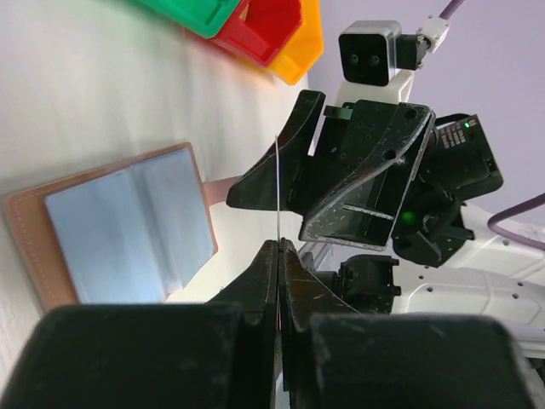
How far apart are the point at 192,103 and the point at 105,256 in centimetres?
16.4

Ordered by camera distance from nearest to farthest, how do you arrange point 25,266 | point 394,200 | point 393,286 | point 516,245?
point 25,266
point 394,200
point 516,245
point 393,286

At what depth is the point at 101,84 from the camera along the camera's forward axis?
205mm

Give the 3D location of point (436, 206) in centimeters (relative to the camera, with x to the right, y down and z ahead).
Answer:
(15.3, 0.1, 31.8)

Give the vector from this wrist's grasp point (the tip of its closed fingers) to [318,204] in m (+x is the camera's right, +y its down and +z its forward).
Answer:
(0.023, -0.019, 0.039)

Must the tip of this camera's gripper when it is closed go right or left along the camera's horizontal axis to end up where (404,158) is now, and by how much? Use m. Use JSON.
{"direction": "right", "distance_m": 0.083}

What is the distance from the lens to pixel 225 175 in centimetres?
34.7

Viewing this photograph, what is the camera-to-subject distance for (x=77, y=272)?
0.564ft

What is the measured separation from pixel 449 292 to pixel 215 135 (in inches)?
13.94

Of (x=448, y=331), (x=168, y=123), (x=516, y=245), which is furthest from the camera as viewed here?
(x=516, y=245)

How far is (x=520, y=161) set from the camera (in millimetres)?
646

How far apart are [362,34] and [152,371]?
260mm

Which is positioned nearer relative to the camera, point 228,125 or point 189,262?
point 189,262

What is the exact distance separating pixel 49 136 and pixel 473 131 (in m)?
0.30

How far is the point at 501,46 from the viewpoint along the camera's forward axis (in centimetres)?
62.4

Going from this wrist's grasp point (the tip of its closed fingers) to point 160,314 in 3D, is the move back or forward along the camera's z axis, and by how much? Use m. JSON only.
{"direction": "back", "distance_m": 0.116}

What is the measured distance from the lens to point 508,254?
0.35m

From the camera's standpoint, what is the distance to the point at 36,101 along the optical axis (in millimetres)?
166

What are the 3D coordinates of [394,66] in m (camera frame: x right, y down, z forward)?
(0.089, -0.104, 0.249)

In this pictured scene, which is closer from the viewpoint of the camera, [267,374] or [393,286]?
[267,374]

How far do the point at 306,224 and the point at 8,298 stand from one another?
0.476ft

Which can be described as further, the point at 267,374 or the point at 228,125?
the point at 228,125

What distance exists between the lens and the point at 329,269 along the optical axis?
79.4 centimetres

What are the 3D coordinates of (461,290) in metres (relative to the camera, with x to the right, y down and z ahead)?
(0.240, 0.111, 0.430)

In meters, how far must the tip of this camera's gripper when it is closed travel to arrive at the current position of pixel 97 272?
0.11

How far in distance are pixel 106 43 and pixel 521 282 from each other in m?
0.51

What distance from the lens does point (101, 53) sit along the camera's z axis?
20.6 cm
